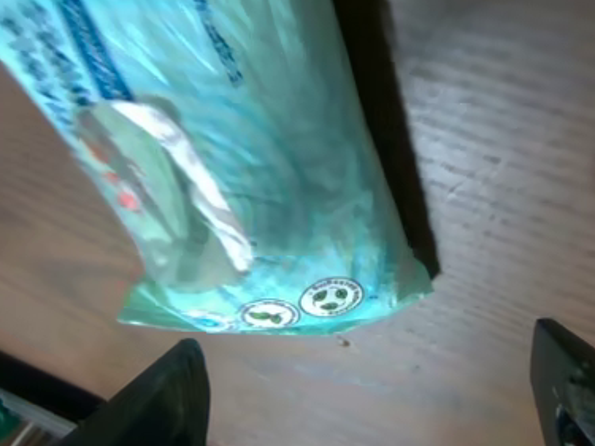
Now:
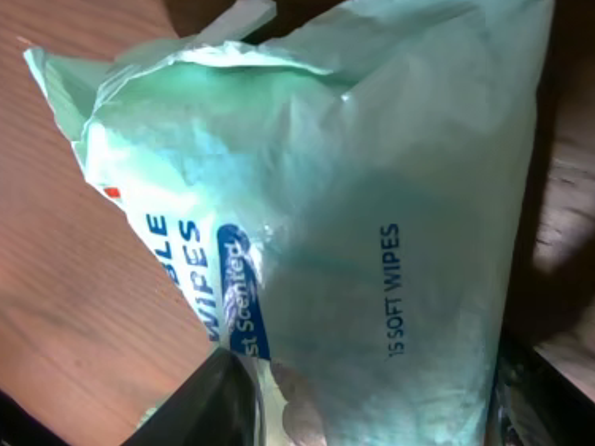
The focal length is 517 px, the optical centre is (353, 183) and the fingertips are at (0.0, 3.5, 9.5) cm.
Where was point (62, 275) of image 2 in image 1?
out of view
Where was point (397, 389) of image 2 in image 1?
[258, 125]
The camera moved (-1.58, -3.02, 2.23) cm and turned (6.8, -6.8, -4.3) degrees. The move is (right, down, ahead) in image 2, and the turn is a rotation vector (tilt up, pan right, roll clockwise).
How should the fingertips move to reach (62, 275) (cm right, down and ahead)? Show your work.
In image 1: out of view, so can't triangulate
Depth by eye ≈ 18.6 cm
Right of the camera = (x - centre x) · depth / focal length = (62 - 353) · 18.6 / 517 = -10.5 cm
Down from the camera = (y - centre y) · depth / focal length = (275 - 183) · 18.6 / 517 = 3.3 cm
From the fingertips = (right, down, depth) - fingertips = (-10.5, 3.3, 18.6) - (0.0, 3.5, 9.5) = (-10.5, -0.2, 9.1) cm
Between the fingers? no
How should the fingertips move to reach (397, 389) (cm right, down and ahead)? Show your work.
In image 1: (258, 125)
Lens distortion: small
Without the rotation = (258, 125) rotated by (-6.8, 6.8, 4.3) degrees = (323, 182)
Disparity in y = 182 - 389 = -207 px
Pixels from centre = 182 - 183 = -1 px
Depth = (focal length · move down - pixels from centre · move ahead) / disparity = (517 · (-3.02) - (-1) · 2.23) / (-207) = (-1561.34 - (-2.23)) / (-207) = -1559.11 / (-207) = 7.5 cm
Right of the camera = (x - centre x) · depth / focal length = (397 - 353) · 7.5 / 517 = 0.6 cm
Down from the camera = (y - centre y) · depth / focal length = (389 - 183) · 7.5 / 517 = 3.0 cm
From the fingertips = (right, down, depth) - fingertips = (0.6, 3.0, 7.5) - (0.0, 3.5, 9.5) = (0.6, -0.5, -2.0) cm
Between the fingers? maybe
